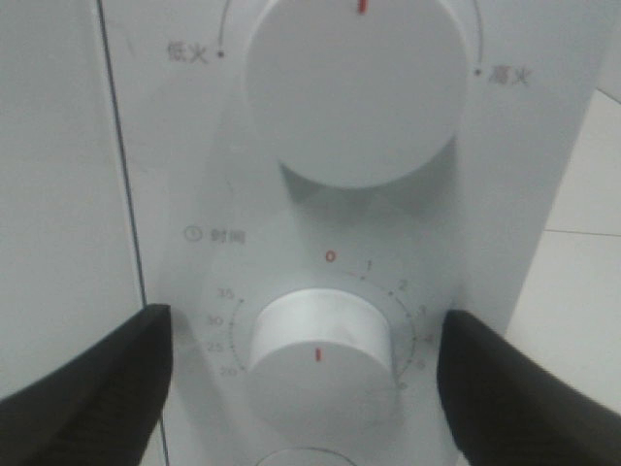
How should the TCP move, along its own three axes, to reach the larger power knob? Right by 2 mm, up by 69 mm, back by 16 mm
